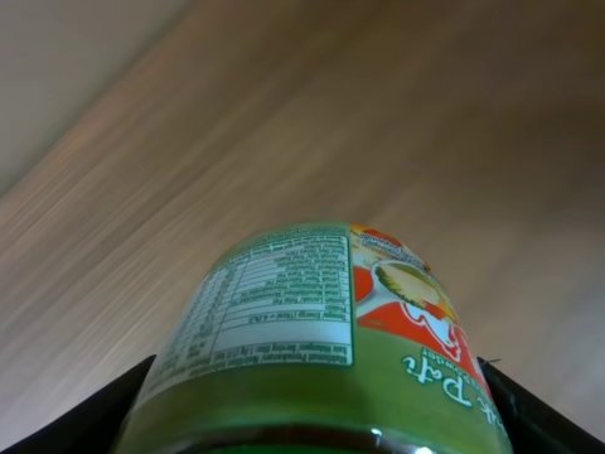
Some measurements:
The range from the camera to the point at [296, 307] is 7 centimeters.
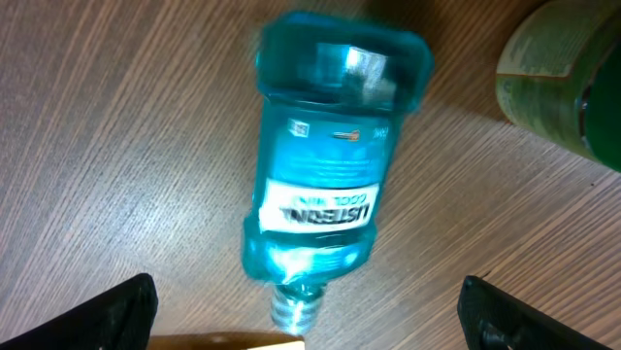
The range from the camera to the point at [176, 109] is 17 centimeters.
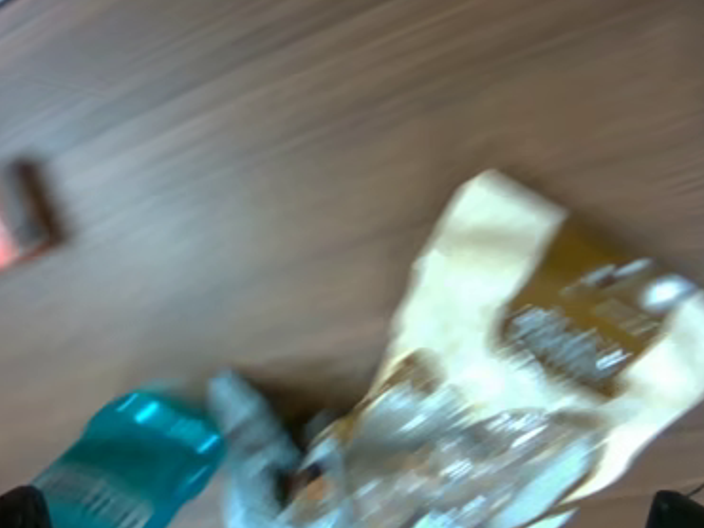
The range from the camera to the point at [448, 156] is 29 centimeters.
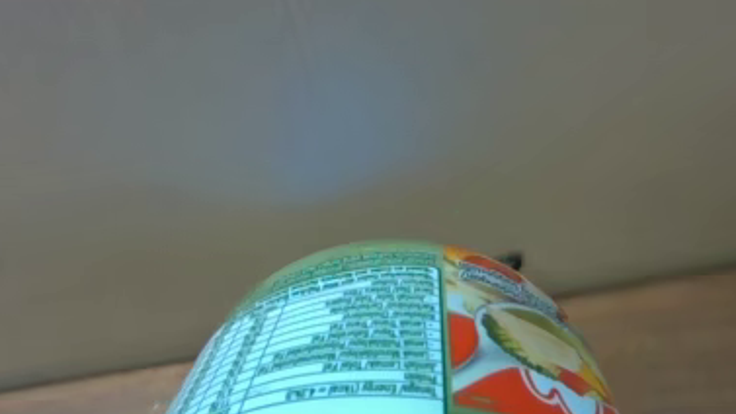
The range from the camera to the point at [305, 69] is 32 centimeters.
